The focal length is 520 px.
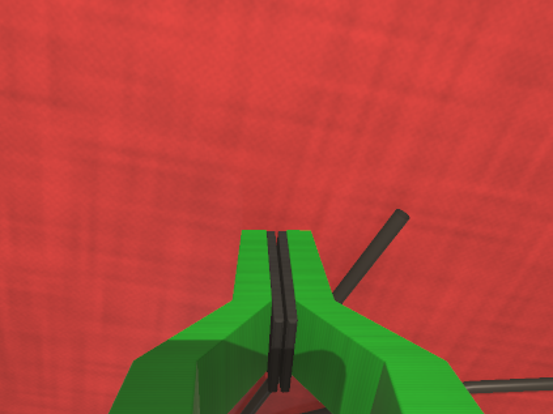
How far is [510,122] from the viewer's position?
0.354 feet

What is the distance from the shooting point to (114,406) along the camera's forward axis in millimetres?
75

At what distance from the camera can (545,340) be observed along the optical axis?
0.475 ft

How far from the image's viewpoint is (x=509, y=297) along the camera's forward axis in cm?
13.5

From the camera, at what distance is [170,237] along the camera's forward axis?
4.77 inches
